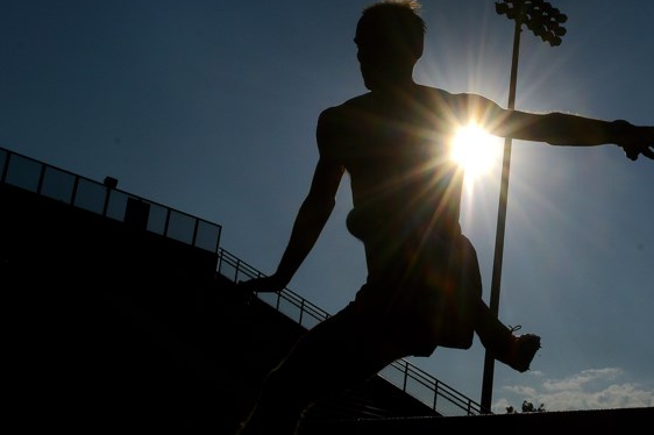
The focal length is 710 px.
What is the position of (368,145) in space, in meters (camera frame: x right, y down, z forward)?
(0.14, -0.25, 2.48)

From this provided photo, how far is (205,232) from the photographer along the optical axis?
2856 cm

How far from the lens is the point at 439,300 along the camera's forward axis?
93.5 inches

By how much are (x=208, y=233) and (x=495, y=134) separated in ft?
88.0

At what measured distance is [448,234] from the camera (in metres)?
2.41

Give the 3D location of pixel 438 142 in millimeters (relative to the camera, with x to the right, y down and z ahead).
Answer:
(377, -253, 2441)

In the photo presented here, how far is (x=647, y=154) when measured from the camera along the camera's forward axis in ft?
7.31

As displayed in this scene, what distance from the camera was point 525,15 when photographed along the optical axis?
893 inches

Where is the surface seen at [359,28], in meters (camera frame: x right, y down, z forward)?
(0.12, -0.68, 2.63)

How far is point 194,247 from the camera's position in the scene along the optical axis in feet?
92.2

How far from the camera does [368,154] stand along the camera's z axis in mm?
2483

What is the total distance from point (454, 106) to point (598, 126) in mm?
476

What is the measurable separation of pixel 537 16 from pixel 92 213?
646 inches

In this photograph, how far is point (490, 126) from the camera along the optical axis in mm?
2354

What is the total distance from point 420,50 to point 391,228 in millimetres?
677

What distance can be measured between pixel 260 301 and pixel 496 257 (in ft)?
28.6

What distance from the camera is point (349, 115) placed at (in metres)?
2.55
